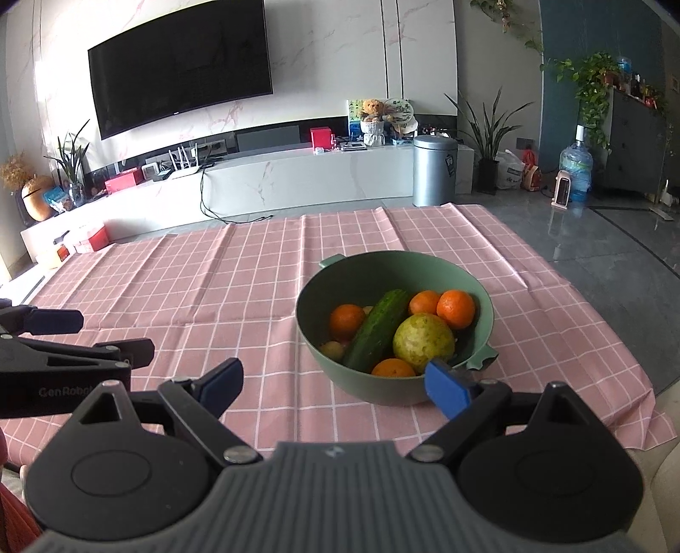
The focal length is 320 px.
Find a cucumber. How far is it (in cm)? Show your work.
Location: (375, 329)
Edge pixels: (364, 321), (392, 339)
Size in the image = √((392 − 364)² + (339 − 321)²) = 33 px
Physical size ≈ 3.5 cm
Depth = focal length × physical size / size in the image = 320 × 3.5 / 33 = 33.9 cm
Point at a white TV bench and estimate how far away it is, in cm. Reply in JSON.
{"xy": [272, 183], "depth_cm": 177.2}
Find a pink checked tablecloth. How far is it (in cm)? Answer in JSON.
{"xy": [213, 280], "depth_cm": 51.9}
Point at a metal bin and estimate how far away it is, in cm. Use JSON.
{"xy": [433, 169], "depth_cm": 156.7}
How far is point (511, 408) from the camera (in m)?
0.078
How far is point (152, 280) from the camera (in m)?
0.534
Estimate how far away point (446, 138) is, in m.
1.525
